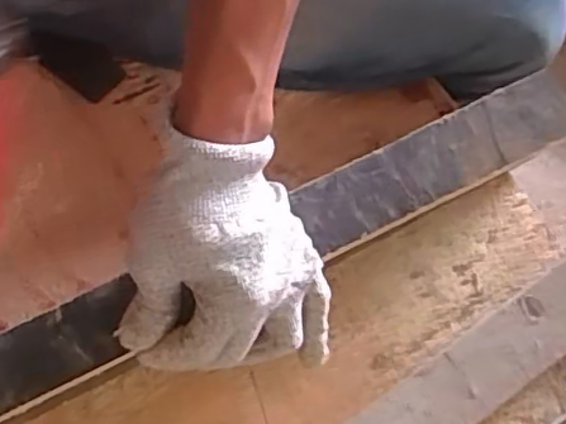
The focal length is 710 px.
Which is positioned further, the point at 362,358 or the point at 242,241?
the point at 362,358

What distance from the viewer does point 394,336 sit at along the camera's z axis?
50.6cm

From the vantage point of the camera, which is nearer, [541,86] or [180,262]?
[180,262]

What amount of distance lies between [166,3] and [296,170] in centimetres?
15.4

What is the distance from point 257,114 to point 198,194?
0.055 m

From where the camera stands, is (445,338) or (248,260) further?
(445,338)

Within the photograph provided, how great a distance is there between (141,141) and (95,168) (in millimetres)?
40

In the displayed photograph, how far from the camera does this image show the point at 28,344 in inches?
16.11

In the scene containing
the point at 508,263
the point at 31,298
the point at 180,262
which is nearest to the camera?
the point at 180,262

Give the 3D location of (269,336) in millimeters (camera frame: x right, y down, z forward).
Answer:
(-10, 75, 431)

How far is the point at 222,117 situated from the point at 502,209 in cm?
26.0

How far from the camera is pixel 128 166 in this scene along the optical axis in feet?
1.702

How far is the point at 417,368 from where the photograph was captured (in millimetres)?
483

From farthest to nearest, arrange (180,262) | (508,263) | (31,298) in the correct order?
1. (508,263)
2. (31,298)
3. (180,262)

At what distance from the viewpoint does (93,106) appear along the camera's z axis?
0.534 metres

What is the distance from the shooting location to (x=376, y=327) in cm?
50.9

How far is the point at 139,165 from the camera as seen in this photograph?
1.703ft

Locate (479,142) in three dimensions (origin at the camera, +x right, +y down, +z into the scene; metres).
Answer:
(0.123, -0.044, 0.490)

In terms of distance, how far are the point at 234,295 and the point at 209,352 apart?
1.57 inches

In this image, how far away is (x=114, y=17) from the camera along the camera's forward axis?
1.600ft

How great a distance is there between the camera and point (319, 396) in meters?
0.486

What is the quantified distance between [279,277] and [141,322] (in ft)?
0.281

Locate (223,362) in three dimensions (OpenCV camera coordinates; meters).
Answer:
(-0.036, 0.089, 0.416)
